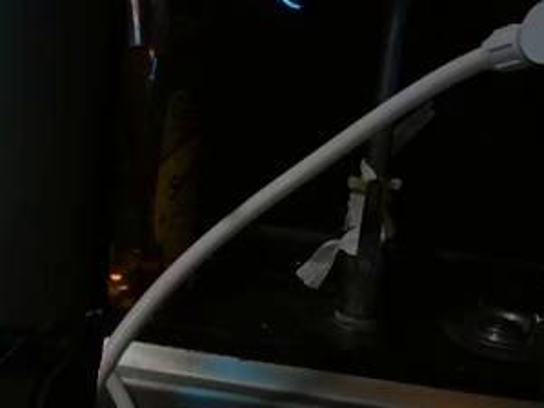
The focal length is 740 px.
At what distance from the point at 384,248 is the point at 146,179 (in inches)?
6.63

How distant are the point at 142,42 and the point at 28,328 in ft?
0.77

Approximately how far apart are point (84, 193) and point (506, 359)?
0.31 m

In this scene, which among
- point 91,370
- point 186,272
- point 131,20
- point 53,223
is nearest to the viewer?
point 91,370

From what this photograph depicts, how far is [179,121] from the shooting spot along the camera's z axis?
509mm

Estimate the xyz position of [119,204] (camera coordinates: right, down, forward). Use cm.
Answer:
(-10.6, 0.1, 51.3)

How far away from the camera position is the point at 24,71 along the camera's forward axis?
0.44 metres

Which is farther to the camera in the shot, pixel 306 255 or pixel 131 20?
pixel 306 255

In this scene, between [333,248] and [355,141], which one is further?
[333,248]

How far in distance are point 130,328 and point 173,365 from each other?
0.11 meters

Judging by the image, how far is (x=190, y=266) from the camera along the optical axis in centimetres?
41.4

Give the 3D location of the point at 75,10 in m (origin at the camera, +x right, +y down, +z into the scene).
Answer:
(-0.118, -0.116, 0.443)

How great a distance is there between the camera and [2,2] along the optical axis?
0.42 meters

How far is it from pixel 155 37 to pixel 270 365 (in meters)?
0.23

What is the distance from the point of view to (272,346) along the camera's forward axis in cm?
51.0

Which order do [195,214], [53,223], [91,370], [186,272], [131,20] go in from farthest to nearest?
[195,214], [53,223], [186,272], [131,20], [91,370]

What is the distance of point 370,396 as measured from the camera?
0.49 meters

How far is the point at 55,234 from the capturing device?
0.48m

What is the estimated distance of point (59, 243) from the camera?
484 millimetres

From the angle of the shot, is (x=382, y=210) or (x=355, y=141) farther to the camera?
(x=382, y=210)

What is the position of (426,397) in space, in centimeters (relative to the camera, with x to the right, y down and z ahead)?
(10.2, 12.8, 48.5)

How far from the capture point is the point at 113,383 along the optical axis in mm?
488

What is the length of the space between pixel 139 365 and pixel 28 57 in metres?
0.21
